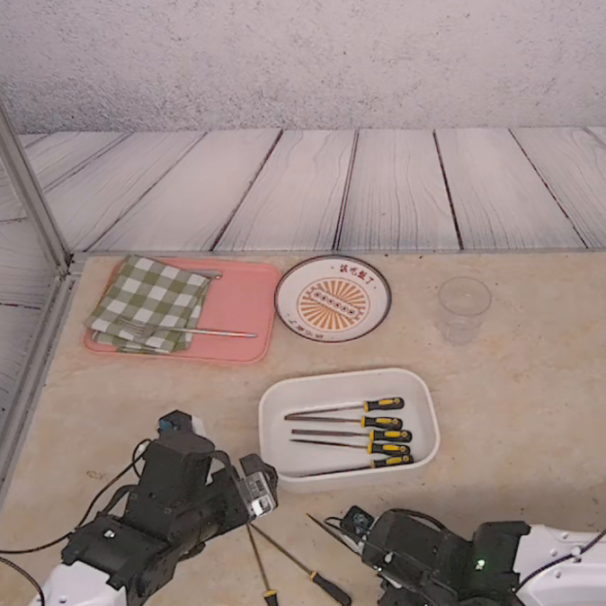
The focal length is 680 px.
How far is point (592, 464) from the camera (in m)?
0.97
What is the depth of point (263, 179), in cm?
115.3
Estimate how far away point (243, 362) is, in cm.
108.0
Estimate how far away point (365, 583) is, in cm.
86.5
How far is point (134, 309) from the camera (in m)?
1.14
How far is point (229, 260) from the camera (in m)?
1.24
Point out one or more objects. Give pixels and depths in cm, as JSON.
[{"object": "green checked cloth", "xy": [149, 305], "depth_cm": 114.7}, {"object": "pink plastic tray", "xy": [240, 312], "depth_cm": 114.2}, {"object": "metal rod on tray", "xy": [195, 330], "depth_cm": 112.0}, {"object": "clear plastic cup", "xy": [463, 301], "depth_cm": 110.7}, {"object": "round patterned plate", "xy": [326, 298], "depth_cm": 116.7}]
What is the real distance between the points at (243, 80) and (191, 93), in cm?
8.5
